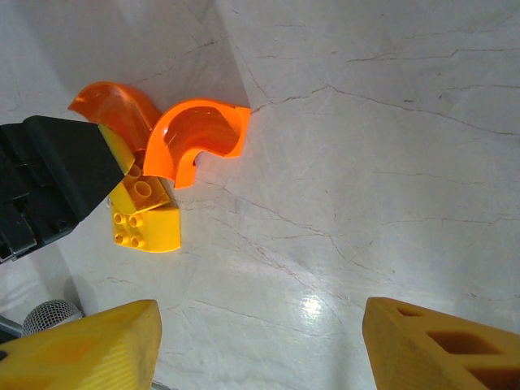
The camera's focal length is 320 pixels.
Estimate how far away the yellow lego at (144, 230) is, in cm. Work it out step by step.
Real span: about 3.1 cm
Opposite edges: (144, 250), (146, 210)
Span in pixels = sqrt((146 - 144)^2 + (250 - 210)^2) = 40 px
Depth = focal length * real span / span in pixels = 320 * 3.1 / 40 = 24.8 cm
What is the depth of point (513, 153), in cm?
14.6
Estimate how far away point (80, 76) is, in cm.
26.4
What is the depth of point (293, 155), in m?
0.194
